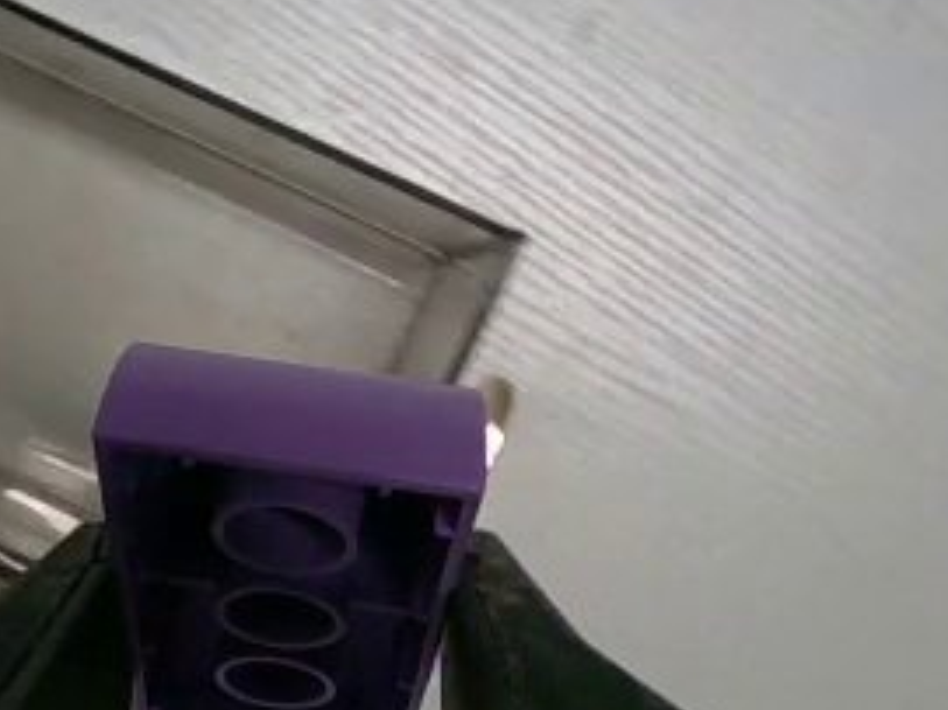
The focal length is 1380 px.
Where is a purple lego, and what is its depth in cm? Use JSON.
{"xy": [288, 505], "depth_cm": 11.7}
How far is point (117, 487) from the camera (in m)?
0.119
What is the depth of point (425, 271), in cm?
27.0
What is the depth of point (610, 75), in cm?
27.0
